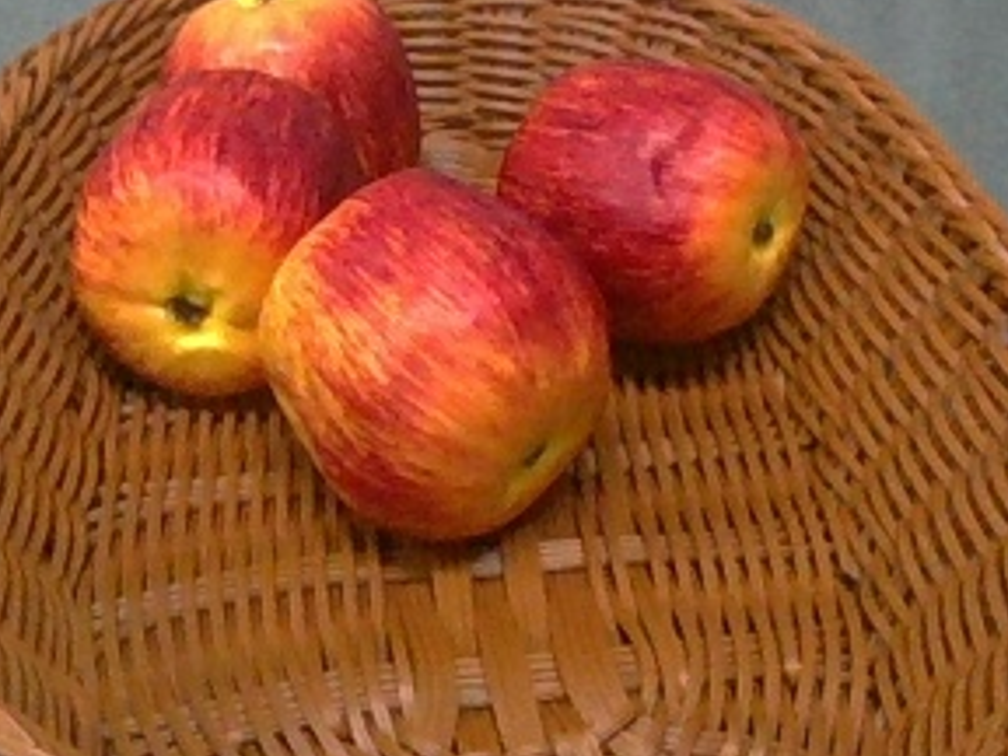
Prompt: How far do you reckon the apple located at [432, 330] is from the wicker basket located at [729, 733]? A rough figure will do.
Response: approximately 9 cm

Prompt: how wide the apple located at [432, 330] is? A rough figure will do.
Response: approximately 7 cm

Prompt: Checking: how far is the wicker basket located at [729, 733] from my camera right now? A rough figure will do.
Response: approximately 25 cm

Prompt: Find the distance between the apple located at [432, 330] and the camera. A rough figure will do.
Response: approximately 26 cm

